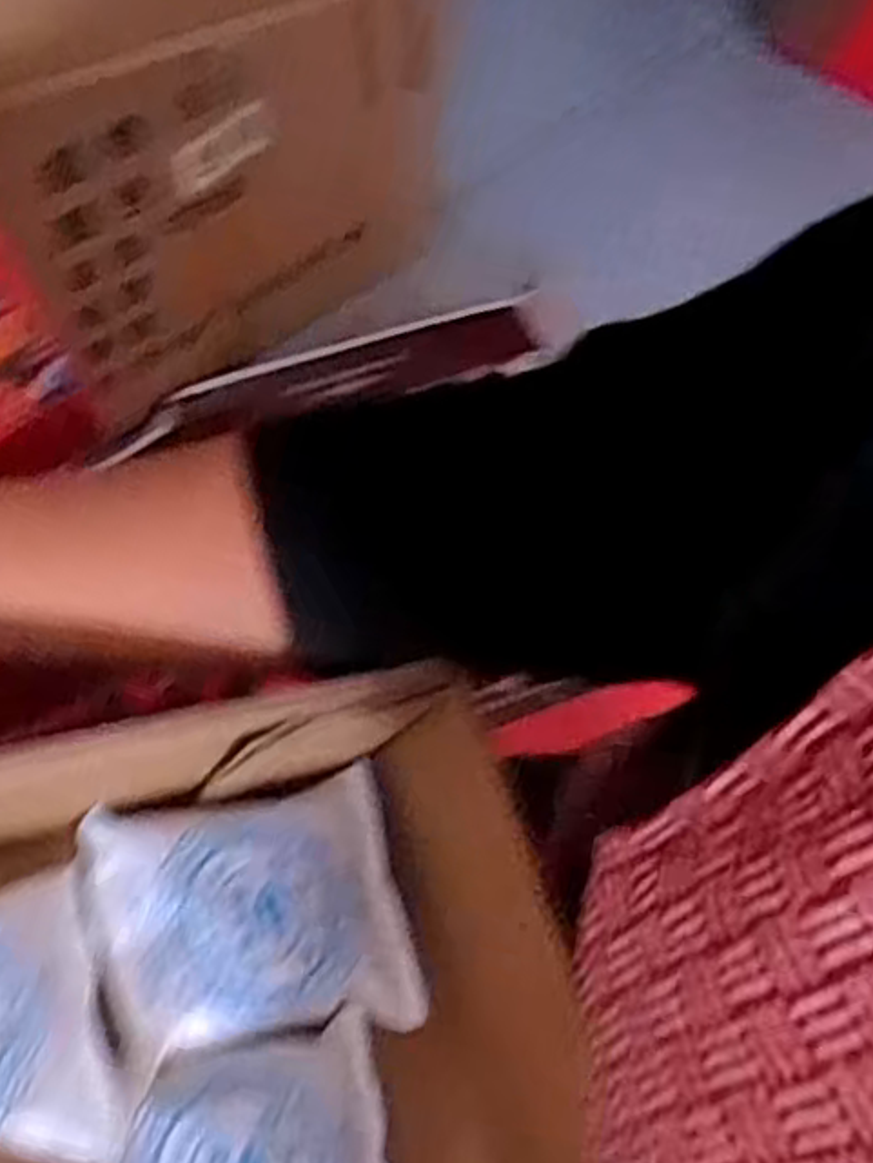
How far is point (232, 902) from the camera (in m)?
0.359
